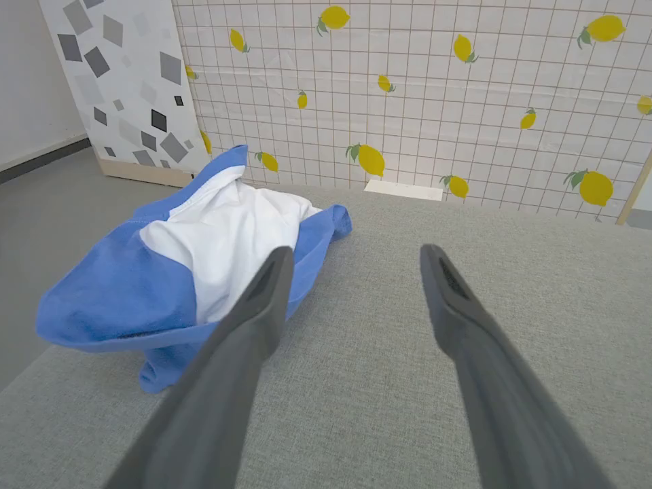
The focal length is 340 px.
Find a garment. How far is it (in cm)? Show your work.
Location: (150, 291)
Edge pixels: (82, 349), (307, 201)
Size in the image = √((307 - 82)² + (349 - 201)²) = 269 px
Real size ≈ 19.8 cm
Distance = focal length · real size / size in the image = 340 · 19.8 / 269 = 25.0 cm
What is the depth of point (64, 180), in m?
1.425
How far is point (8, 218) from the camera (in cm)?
118.7
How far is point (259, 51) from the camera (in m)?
0.920
